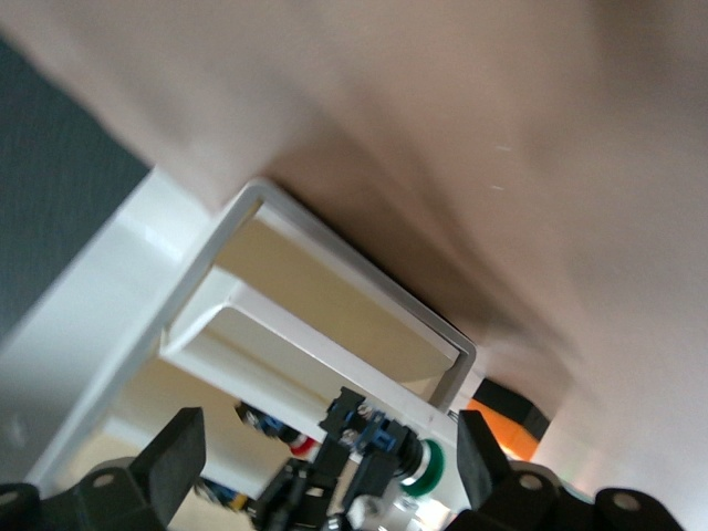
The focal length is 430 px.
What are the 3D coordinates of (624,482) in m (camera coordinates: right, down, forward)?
(0.394, 0.314, 0.627)

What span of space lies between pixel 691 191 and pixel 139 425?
14.38 inches

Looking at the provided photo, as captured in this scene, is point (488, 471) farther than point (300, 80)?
No

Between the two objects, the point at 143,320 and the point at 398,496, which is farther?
the point at 143,320

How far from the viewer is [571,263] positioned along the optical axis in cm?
19.3

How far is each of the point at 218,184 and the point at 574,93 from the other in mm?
465

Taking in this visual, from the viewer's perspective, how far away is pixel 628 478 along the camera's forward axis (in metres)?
0.57

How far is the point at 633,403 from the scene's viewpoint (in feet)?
1.00

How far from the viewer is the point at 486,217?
204 mm

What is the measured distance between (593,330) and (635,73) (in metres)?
0.17

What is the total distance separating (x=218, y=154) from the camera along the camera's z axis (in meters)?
0.40

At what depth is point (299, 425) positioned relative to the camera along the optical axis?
0.37m

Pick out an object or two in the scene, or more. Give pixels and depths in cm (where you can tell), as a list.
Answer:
- held button (429, 469)
- drawer (365, 277): 39.0 cm

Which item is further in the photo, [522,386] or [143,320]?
[522,386]

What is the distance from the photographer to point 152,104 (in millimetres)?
392

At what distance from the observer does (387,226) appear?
0.30 meters

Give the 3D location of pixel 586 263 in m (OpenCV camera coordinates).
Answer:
(0.100, -0.003, 0.185)

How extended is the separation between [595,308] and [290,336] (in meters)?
0.18
